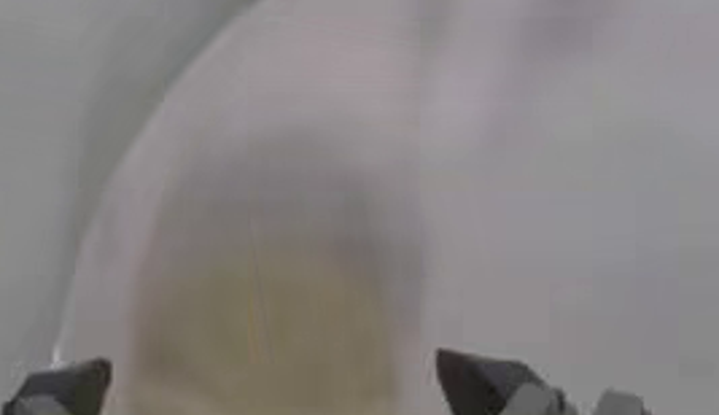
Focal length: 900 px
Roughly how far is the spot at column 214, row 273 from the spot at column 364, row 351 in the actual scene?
0.052 m
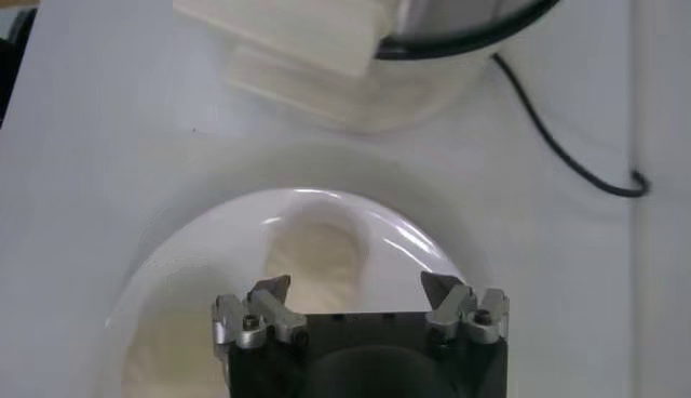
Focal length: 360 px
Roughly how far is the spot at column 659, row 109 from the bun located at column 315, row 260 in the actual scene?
0.382 m
